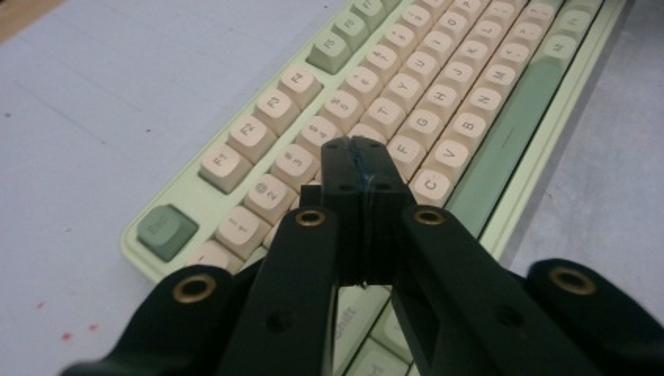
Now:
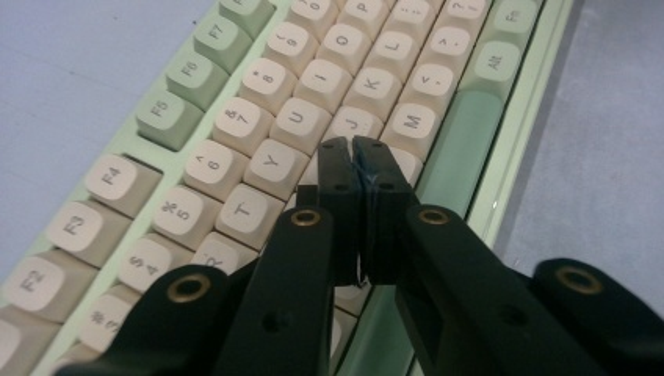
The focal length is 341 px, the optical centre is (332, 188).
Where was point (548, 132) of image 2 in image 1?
[589, 107]
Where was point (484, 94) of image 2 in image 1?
[549, 65]
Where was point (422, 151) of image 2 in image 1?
[504, 93]
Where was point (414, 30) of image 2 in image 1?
[502, 21]
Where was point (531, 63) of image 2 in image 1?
[583, 53]
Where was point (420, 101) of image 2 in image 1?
[505, 63]
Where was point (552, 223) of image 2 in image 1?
[587, 163]
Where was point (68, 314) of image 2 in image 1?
[262, 157]
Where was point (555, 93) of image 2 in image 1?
[595, 83]
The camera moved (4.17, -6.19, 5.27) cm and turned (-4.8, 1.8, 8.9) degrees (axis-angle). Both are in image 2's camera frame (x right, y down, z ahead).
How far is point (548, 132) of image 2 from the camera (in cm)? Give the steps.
In image 1: (589, 107)
Lens distortion: small
Corrected for the turn = (589, 107) rotated by (4.8, -1.8, -8.9) degrees = (562, 40)
Disparity in y = 40 - 132 = -92 px
Pixels from centre = 40 - 188 = -148 px
Depth = (focal length · move down - pixels from centre · move ahead) / disparity = (341 · (-6.19) - (-148) · 5.27) / (-92) = (-2110.79 - (-779.96)) / (-92) = -1330.83 / (-92) = 14.5 cm
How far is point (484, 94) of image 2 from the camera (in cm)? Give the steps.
In image 1: (549, 65)
Lens distortion: small
Corrected for the turn = (549, 65) rotated by (4.8, -1.8, -8.9) degrees = (518, 2)
Disparity in y = 2 - 94 = -92 px
Pixels from centre = 2 - 188 = -186 px
Depth = (focal length · move down - pixels from centre · move ahead) / disparity = (341 · (-6.19) - (-186) · 5.27) / (-92) = (-2110.79 - (-980.22)) / (-92) = -1130.57 / (-92) = 12.3 cm
